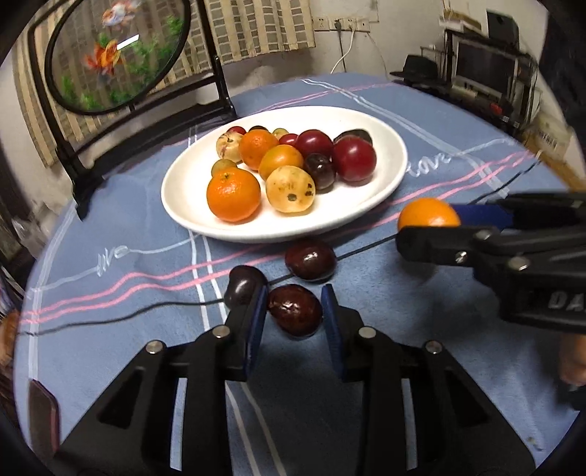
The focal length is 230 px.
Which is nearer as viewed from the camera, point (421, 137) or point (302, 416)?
point (302, 416)

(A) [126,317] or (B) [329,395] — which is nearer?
(B) [329,395]

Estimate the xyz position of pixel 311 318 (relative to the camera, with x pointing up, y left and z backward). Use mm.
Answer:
(-44, -10, -111)

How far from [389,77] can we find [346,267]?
4.576ft

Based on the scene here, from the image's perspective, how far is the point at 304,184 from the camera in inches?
6.40

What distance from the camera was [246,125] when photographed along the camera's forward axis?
29.4 cm

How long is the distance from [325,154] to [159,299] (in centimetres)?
18.9

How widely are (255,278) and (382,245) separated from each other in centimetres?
9.3

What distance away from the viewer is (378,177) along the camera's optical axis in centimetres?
19.7

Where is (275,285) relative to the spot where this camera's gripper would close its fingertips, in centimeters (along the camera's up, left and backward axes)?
(-0.1, 1.2, -1.8)

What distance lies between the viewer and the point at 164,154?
0.340m

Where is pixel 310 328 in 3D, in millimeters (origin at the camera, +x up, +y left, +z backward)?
(-52, -9, -112)

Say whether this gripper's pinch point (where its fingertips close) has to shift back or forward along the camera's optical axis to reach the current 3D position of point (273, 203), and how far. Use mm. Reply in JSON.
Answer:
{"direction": "forward", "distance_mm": 39}

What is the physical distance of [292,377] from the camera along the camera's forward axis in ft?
0.354

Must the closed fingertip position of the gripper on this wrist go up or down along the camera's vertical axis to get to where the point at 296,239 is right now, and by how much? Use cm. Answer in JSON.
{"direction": "up", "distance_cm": 3.0}

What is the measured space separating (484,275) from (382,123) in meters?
0.223

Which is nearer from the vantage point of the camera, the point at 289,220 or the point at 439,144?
the point at 289,220

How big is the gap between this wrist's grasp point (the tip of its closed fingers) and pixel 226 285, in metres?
0.053

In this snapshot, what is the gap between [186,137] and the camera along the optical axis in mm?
382

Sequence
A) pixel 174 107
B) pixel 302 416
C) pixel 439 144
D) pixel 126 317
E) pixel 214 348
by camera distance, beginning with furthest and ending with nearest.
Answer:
pixel 174 107, pixel 439 144, pixel 126 317, pixel 302 416, pixel 214 348

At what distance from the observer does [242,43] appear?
679 mm

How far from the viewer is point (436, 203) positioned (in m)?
0.106

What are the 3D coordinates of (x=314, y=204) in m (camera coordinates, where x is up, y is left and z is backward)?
(0.023, -0.018, -0.189)

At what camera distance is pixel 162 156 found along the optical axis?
0.337 metres

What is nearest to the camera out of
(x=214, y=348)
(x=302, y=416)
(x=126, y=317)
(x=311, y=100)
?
(x=214, y=348)

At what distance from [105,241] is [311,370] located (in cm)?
26.9

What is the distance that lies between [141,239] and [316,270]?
0.188m
